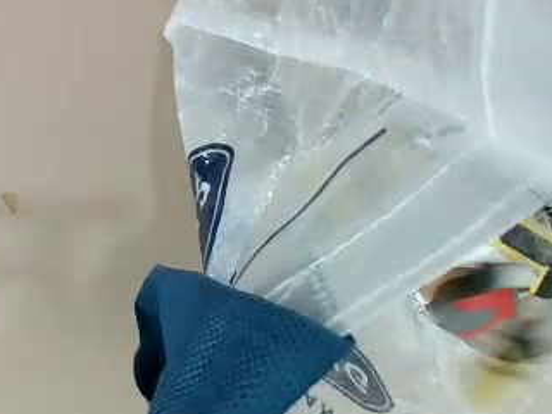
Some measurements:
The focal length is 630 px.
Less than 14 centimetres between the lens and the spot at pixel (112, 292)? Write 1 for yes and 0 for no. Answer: 0
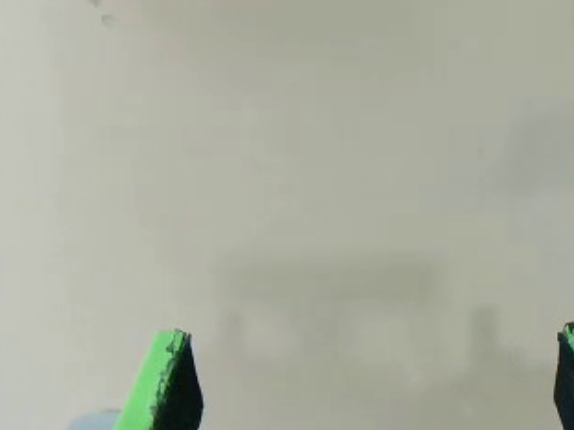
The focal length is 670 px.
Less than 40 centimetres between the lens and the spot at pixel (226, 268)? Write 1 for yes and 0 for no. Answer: 1
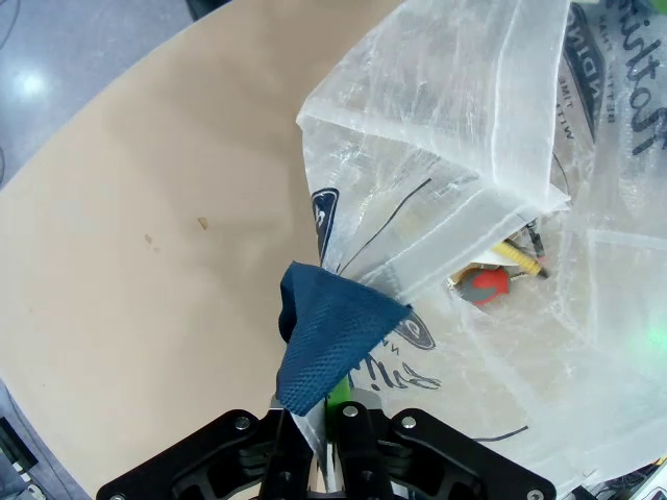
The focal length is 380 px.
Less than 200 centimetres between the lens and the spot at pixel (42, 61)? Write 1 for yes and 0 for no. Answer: 1
